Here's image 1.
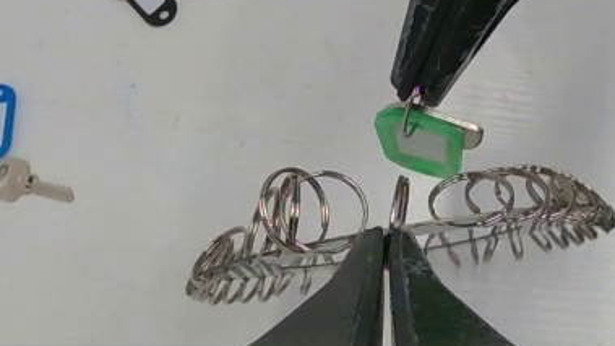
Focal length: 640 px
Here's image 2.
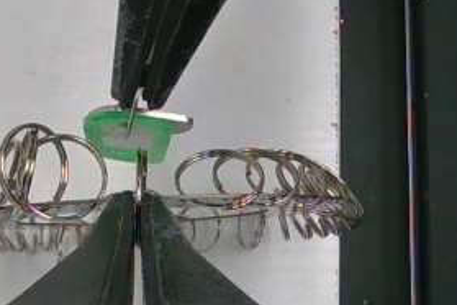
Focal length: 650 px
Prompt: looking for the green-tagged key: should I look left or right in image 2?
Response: Left

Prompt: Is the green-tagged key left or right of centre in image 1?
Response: Right

